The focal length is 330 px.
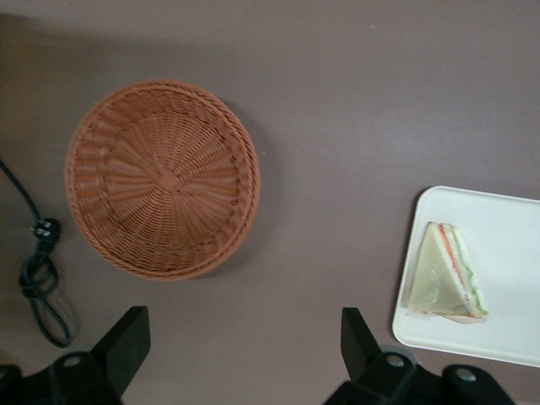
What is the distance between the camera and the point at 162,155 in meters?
0.51

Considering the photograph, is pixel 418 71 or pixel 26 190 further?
pixel 26 190

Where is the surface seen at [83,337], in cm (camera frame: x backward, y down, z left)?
(-57.1, 22.9, 33.3)

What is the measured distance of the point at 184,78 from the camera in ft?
1.68

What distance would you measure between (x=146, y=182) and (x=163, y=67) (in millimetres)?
184

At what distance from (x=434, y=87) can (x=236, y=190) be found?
339mm

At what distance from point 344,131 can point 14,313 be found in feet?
2.12

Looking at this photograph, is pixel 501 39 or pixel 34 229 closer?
pixel 501 39

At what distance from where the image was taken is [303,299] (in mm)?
543

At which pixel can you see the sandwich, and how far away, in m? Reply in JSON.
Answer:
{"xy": [445, 273], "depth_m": 0.521}

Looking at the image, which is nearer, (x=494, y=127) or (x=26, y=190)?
(x=494, y=127)

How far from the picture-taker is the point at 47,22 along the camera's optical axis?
0.51 metres

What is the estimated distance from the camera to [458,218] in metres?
0.51

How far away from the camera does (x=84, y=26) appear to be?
0.51m

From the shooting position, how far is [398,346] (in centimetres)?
54.3

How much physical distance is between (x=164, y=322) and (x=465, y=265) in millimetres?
504

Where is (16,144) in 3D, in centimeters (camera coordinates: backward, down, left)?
(-53.8, -10.3, 42.3)

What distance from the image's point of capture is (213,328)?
0.56 meters
